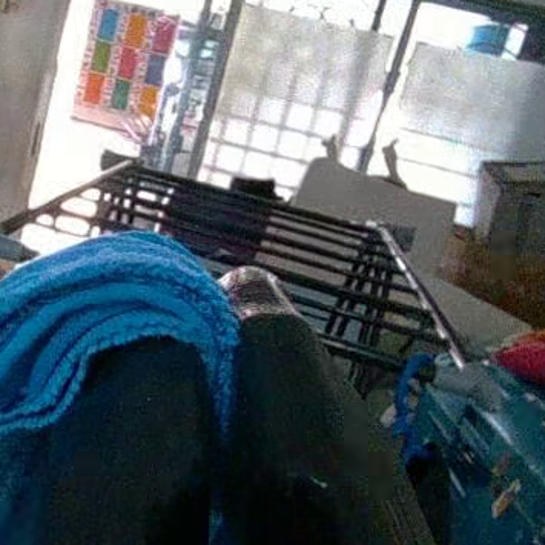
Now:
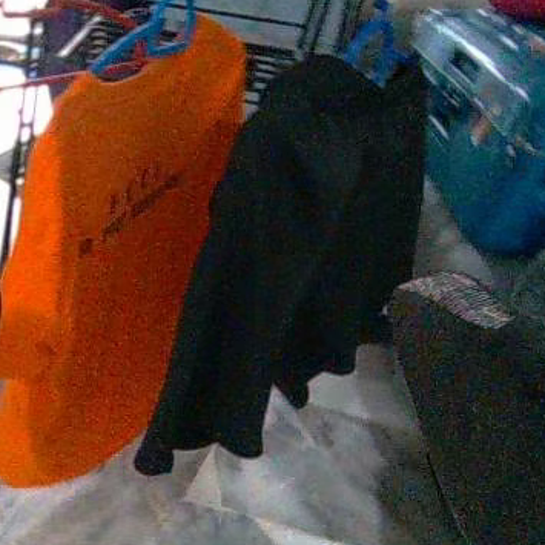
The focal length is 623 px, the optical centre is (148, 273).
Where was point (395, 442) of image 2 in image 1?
out of view
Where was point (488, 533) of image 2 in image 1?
on the gripper
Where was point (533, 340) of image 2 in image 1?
on the gripper
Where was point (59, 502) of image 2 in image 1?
out of view
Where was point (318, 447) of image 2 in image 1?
out of view
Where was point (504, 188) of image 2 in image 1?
out of view
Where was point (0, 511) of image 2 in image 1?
out of view
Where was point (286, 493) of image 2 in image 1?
out of view
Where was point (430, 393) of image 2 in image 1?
on the gripper
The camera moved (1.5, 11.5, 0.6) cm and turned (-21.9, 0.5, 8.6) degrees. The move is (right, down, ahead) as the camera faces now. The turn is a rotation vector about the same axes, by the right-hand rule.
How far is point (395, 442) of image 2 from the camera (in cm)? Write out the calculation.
Same point in image 1: out of view, so can't triangulate
Estimated depth ≈ 113.9 cm
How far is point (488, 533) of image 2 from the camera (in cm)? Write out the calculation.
Same point in image 1: it moves with the camera, so can't triangulate
Estimated depth ≈ 7.7 cm
